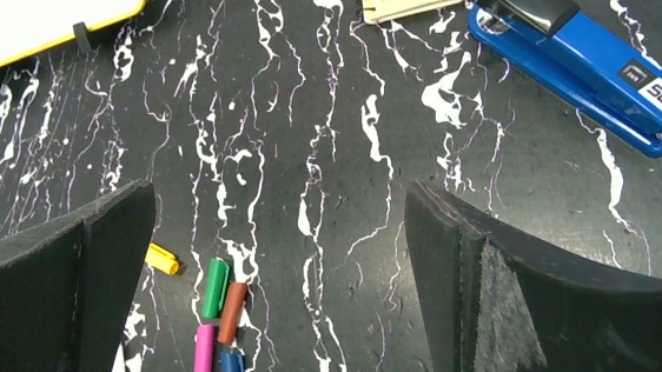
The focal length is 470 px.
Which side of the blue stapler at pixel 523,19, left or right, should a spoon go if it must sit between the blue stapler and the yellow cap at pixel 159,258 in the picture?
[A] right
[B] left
[B] left
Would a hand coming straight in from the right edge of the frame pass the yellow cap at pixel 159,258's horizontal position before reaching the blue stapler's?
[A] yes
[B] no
[B] no
